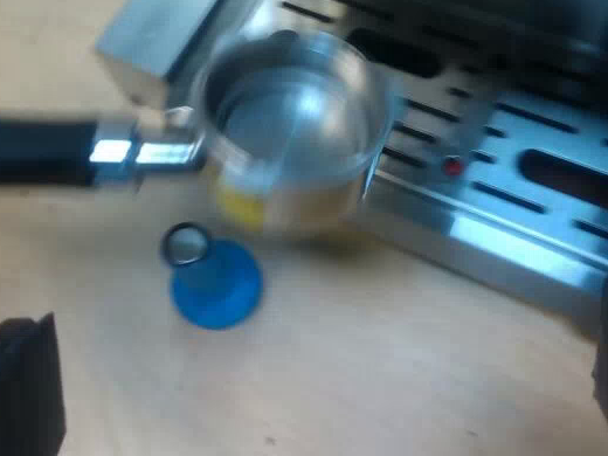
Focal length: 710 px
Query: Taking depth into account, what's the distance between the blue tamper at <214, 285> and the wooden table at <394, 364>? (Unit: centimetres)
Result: 10.2
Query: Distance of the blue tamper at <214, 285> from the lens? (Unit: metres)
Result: 0.361
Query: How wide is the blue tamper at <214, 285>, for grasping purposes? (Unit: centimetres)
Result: 4.8
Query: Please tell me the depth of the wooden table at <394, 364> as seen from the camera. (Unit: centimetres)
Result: 37.2
